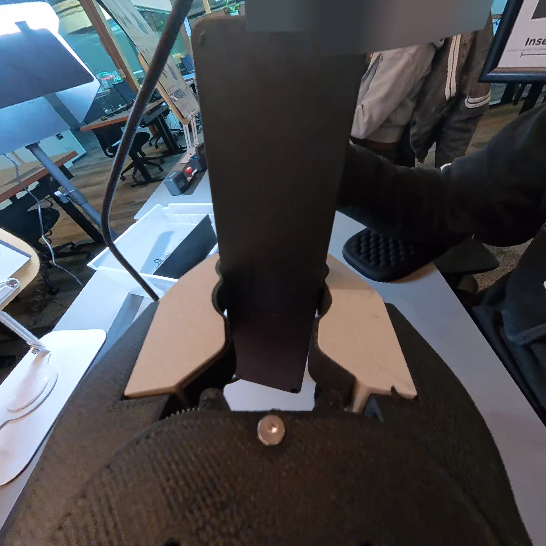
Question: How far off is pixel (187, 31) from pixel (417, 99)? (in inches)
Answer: 218.7

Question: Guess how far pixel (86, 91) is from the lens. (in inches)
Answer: 16.7

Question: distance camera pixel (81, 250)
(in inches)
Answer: 79.5

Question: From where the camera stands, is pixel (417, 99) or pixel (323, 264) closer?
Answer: pixel (323, 264)

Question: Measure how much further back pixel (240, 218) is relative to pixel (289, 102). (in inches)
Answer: 0.9

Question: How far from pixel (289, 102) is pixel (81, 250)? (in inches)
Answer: 102.1

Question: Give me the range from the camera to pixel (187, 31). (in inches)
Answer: 167.5

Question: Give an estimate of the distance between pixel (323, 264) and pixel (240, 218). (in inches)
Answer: 1.4

